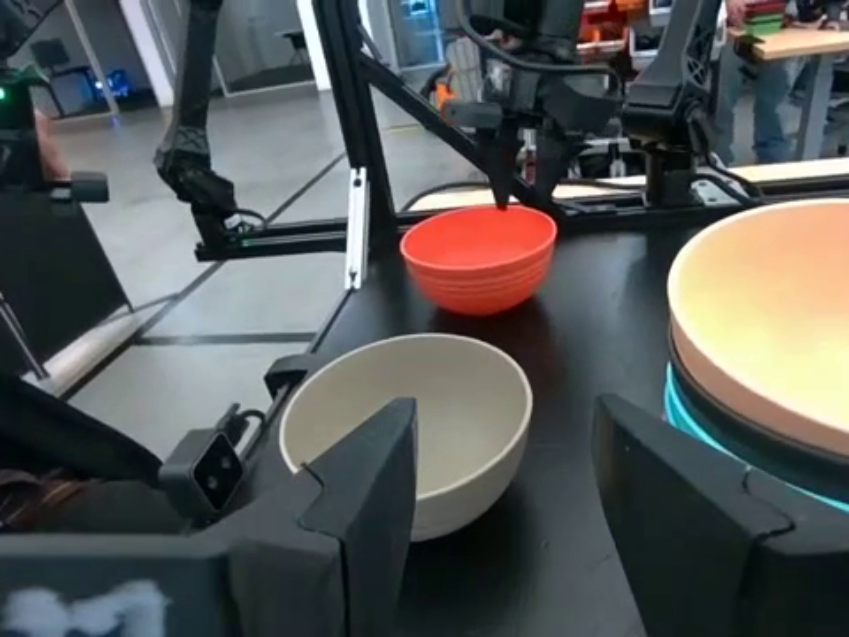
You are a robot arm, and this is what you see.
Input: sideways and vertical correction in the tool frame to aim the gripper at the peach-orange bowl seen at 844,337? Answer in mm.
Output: To line the gripper up with the peach-orange bowl seen at 844,337 in its own frame, it should move 161 mm to the right and 37 mm down.
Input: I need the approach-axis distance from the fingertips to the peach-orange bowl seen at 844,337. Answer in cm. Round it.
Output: That'd be 13 cm.
